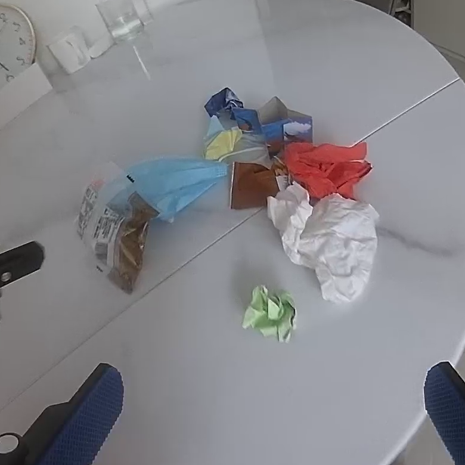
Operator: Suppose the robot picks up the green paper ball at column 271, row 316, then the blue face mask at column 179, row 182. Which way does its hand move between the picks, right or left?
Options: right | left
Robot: left
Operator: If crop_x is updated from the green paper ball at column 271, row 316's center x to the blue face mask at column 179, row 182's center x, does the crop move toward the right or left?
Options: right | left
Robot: left
